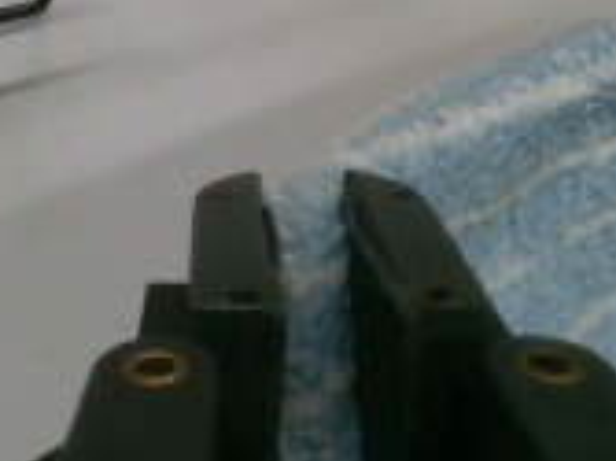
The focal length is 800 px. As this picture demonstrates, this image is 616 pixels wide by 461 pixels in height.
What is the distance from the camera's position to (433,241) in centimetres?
8.8

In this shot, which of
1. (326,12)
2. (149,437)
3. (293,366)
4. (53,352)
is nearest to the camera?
(149,437)

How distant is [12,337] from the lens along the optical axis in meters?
0.178

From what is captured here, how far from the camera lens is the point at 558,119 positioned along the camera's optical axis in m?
0.132

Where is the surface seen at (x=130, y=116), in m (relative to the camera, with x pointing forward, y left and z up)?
(0.226, 0.051, 0.033)

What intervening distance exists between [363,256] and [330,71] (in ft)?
0.599

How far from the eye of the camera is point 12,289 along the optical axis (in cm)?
18.5

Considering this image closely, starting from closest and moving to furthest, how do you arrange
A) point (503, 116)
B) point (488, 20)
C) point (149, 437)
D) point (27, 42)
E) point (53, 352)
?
point (149, 437) → point (503, 116) → point (53, 352) → point (27, 42) → point (488, 20)

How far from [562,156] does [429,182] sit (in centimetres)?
2.9

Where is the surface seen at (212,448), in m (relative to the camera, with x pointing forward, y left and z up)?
(0.062, 0.008, -0.017)

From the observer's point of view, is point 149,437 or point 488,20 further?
point 488,20

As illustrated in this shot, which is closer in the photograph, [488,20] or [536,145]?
[536,145]

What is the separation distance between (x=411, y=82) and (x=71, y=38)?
11.3 cm

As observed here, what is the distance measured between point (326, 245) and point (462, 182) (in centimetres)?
2.9

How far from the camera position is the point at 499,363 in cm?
7.3

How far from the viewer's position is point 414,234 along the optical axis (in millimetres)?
90

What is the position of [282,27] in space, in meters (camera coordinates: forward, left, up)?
(0.269, 0.009, 0.069)

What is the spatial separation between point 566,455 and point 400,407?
0.067 ft

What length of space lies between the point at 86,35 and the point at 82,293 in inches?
3.56

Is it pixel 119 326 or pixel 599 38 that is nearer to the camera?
pixel 599 38

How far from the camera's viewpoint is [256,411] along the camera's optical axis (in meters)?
0.079

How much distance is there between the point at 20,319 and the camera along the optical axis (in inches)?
7.15

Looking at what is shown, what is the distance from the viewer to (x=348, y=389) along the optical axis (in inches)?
3.78
